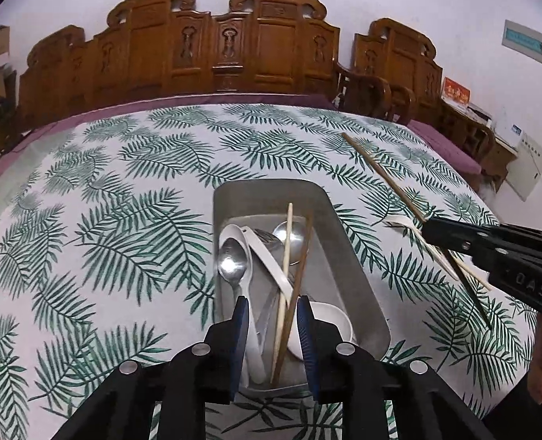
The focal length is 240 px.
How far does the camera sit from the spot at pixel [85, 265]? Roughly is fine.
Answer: 22 cm.
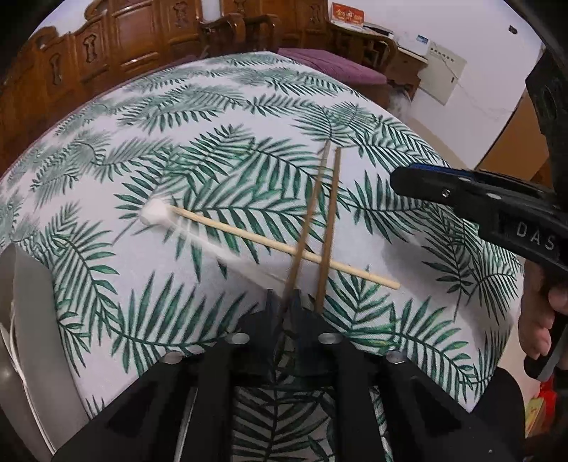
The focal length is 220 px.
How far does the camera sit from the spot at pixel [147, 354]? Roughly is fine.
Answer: 11 cm.
